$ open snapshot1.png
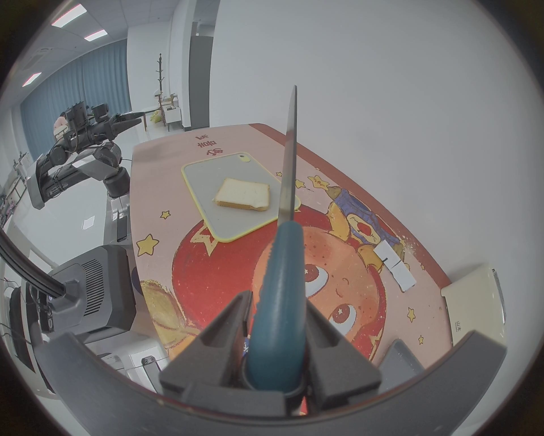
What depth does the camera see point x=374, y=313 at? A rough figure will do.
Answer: about 19 centimetres
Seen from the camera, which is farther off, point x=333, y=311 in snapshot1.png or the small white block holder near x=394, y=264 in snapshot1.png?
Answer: the small white block holder near x=394, y=264 in snapshot1.png
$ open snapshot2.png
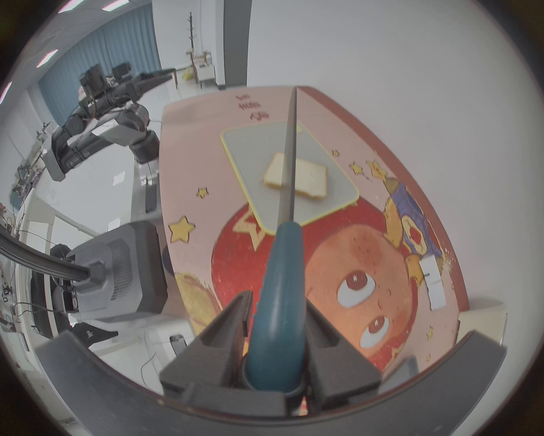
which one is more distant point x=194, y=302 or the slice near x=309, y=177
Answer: the slice near x=309, y=177
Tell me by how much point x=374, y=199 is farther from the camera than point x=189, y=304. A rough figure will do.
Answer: about 11 centimetres
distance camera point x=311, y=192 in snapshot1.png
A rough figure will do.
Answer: about 37 centimetres
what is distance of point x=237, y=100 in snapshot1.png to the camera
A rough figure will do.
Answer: about 78 centimetres
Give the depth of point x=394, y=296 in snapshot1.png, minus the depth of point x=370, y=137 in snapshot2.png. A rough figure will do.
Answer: -16 centimetres
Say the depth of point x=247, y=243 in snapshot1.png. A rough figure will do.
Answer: about 24 centimetres
